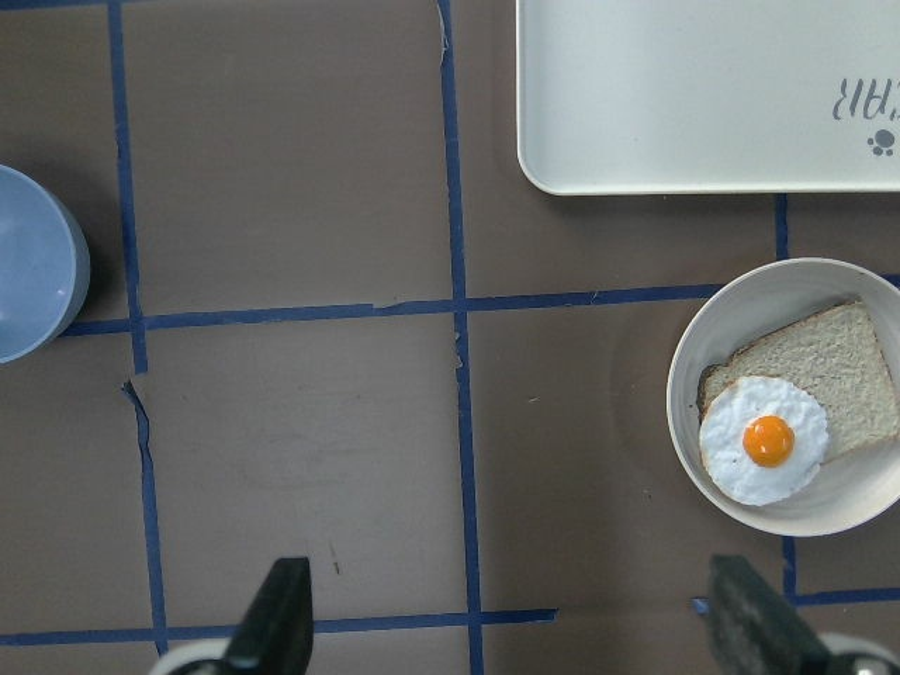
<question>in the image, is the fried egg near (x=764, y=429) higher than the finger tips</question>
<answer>yes</answer>
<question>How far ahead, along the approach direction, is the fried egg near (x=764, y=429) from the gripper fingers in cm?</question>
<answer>about 29.6 cm</answer>
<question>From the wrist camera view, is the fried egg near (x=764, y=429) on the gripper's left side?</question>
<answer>no</answer>
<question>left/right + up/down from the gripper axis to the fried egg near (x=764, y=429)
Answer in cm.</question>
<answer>20.3 cm to the right, then 3.9 cm down</answer>
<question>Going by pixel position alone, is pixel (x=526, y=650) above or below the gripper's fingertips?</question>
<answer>below</answer>
